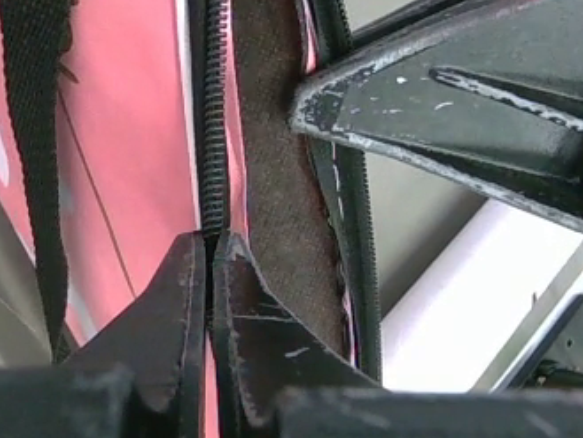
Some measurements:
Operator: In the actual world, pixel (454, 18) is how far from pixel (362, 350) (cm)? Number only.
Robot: 10.0
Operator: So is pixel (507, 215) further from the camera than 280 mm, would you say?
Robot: yes
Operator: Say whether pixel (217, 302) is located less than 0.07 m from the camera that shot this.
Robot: no
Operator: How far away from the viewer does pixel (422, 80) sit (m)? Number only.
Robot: 0.161
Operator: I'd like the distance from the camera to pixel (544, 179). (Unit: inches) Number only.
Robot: 6.9
